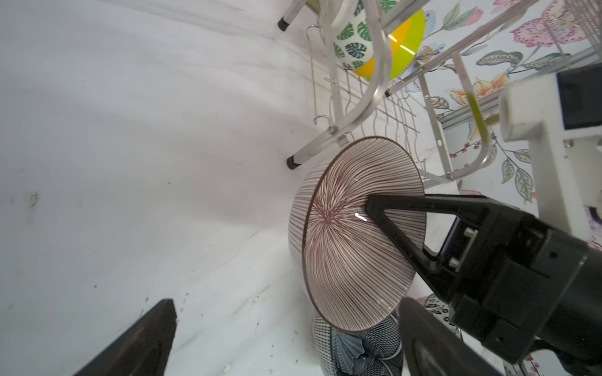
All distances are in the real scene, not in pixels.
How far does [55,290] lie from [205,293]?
98 millimetres

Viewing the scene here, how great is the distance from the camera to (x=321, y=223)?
18.8 cm

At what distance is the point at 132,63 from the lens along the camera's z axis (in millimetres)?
209

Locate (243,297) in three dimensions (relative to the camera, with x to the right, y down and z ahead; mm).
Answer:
(-56, 98, 223)

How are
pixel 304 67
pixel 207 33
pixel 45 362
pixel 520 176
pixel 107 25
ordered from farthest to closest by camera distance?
pixel 520 176, pixel 304 67, pixel 207 33, pixel 107 25, pixel 45 362

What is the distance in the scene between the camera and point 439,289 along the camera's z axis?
6.23 inches

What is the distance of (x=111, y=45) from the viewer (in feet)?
0.66

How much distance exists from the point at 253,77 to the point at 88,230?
0.784ft

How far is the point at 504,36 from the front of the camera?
584 mm

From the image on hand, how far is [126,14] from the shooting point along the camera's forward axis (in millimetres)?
216

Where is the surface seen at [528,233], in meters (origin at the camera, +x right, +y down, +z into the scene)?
(0.118, 0.022, 0.130)

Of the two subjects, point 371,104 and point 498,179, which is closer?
point 371,104

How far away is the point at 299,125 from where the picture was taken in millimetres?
338

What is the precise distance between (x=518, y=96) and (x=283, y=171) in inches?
8.54

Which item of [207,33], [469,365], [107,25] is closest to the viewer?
[469,365]

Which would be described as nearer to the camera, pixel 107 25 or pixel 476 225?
pixel 476 225

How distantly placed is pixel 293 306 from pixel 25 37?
31.9 centimetres

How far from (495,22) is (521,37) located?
26.5 cm

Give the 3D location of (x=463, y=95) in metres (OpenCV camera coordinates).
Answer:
(0.506, -0.272, 0.752)

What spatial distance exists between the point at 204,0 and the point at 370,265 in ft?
1.14

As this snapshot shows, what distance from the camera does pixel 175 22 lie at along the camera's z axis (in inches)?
9.83

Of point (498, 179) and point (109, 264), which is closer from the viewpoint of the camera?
point (109, 264)

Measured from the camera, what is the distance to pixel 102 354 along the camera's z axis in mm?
64
